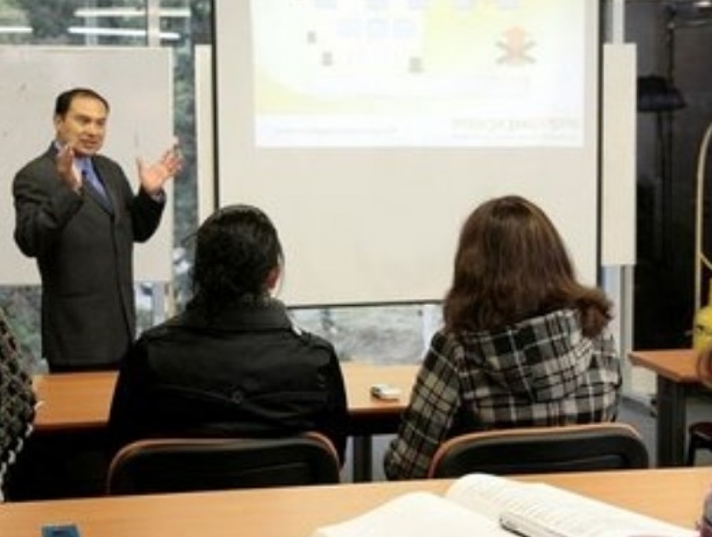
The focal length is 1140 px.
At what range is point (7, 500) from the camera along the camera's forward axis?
3.12 m

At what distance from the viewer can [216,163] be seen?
4854mm

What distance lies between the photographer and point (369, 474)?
366 cm

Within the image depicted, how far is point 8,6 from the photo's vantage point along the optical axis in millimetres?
4938

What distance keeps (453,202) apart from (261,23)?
3.81 ft

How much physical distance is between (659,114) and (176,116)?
7.99 feet

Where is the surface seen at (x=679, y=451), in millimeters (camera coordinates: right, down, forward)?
(1045, 591, 3707)

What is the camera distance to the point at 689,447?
3973 mm

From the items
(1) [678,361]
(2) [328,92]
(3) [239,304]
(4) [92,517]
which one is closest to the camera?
(4) [92,517]

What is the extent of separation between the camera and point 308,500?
2057 millimetres

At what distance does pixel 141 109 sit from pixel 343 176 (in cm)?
92

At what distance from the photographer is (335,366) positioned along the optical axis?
2.51 meters

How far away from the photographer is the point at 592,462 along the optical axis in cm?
237

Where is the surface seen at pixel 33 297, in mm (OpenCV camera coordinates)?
(-1457, 130, 5097)

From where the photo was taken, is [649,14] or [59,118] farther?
[649,14]

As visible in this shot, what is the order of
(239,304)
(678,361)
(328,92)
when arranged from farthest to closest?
(328,92), (678,361), (239,304)

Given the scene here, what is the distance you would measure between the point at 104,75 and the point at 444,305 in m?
2.76

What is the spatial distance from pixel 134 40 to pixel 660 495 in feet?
12.0

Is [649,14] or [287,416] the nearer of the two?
[287,416]

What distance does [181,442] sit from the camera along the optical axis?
222 centimetres

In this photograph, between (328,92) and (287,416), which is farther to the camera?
(328,92)

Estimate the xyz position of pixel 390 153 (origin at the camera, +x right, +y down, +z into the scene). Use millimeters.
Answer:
(150, -507, 5027)

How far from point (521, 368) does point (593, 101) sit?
3010 millimetres
